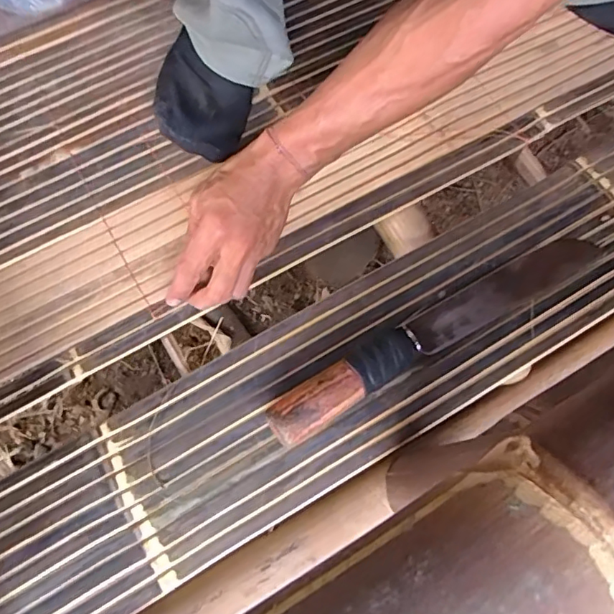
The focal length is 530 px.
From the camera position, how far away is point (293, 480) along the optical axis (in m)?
0.43

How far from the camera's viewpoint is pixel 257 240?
438mm

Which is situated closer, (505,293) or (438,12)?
(438,12)

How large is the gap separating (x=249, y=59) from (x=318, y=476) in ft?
1.23

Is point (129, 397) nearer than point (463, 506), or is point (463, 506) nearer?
point (463, 506)

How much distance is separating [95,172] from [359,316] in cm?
29.1

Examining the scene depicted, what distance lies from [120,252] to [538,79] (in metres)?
0.47

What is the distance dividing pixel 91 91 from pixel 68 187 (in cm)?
11.1

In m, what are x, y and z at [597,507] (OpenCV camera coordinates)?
(0.095, 0.066, 0.173)

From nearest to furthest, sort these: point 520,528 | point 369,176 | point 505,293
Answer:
point 520,528 < point 505,293 < point 369,176

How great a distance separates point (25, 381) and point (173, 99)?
0.951 feet

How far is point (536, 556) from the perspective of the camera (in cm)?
16.8

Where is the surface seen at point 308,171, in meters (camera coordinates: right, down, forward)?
(0.001, -0.111, 0.438)

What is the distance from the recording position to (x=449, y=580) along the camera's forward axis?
16.6 centimetres

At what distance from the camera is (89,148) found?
1.715 feet

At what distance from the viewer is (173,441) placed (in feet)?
1.45

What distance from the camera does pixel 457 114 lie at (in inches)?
21.84

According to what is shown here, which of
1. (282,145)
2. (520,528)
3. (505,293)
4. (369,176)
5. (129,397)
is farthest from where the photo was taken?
(129,397)

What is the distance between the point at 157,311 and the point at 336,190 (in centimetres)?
20.7

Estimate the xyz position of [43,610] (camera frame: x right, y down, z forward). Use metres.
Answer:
(-0.204, 0.235, 0.405)

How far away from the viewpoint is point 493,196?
0.92 meters

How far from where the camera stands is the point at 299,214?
51.1 centimetres
